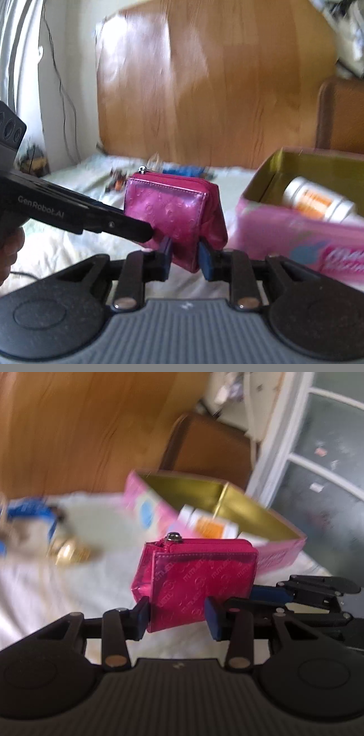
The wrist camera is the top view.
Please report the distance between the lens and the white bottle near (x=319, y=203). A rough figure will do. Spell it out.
twenty-two centimetres

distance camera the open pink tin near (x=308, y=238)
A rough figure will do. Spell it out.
sixteen centimetres

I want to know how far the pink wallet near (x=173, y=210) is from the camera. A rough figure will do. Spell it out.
fourteen centimetres

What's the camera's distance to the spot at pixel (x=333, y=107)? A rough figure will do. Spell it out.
thirty-four centimetres

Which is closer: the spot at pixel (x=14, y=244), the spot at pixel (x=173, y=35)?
the spot at pixel (x=14, y=244)

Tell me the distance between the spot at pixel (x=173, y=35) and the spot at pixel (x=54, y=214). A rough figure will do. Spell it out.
fifty-six centimetres

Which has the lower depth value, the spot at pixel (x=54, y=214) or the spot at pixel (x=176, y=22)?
the spot at pixel (x=54, y=214)

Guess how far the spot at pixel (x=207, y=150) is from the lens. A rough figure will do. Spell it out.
fifty-five centimetres

